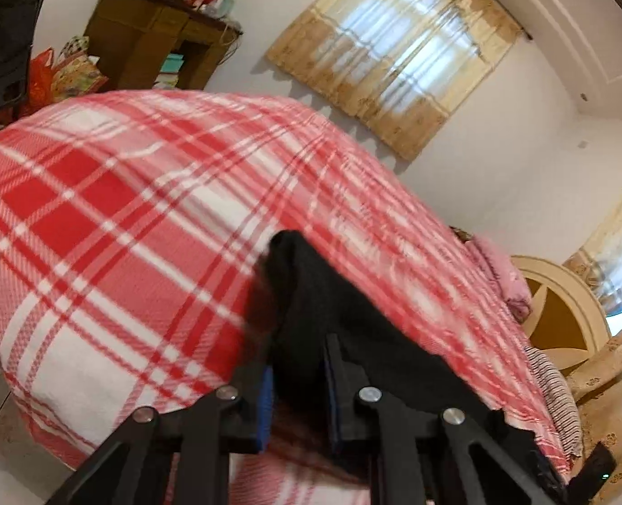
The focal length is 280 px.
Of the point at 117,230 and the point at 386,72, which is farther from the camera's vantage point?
the point at 386,72

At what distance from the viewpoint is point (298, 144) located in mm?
506

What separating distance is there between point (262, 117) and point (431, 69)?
6.882 ft

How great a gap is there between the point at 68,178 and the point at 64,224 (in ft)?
0.133

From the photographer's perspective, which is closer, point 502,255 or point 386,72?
point 502,255

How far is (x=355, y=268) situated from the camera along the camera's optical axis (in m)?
0.326

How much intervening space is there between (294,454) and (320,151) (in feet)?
1.884

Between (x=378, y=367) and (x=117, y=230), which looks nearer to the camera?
(x=117, y=230)

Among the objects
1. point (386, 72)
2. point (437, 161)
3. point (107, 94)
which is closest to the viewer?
point (107, 94)

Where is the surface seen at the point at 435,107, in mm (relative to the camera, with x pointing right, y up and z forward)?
(1047, 1219, 1916)

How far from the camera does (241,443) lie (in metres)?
0.060

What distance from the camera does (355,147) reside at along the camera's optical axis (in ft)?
4.016

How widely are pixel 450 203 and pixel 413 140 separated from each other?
69.7 centimetres

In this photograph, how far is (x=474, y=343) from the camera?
48.0cm

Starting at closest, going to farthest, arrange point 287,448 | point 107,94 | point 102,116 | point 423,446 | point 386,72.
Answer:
point 423,446, point 287,448, point 102,116, point 107,94, point 386,72

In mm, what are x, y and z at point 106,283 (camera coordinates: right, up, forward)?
(-100, -14, 109)

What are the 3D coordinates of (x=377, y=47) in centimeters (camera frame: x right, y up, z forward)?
(54.5, 164.7, 172.4)

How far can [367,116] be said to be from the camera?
203.9 cm

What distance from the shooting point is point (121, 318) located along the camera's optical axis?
4.16 inches

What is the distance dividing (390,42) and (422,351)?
235.4cm

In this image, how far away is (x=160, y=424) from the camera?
0.059 meters

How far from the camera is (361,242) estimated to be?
40.3 centimetres

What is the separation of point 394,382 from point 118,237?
23.4 centimetres
